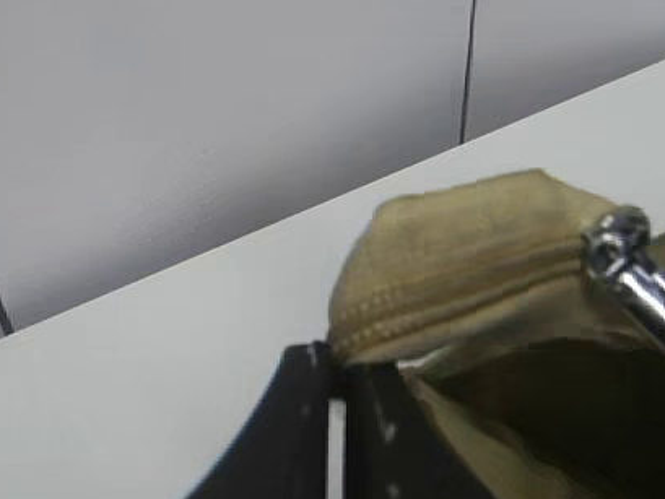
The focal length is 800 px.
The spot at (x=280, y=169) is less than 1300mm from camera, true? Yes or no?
Yes
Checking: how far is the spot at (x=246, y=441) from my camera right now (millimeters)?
The depth is 91mm.
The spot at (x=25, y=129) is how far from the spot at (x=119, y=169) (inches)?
They're about 2.5in apart.
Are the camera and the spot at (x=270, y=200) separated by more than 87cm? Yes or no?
No
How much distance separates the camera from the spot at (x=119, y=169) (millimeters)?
About 468mm.
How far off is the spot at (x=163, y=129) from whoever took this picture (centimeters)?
Roughly 46.9cm from the viewpoint.
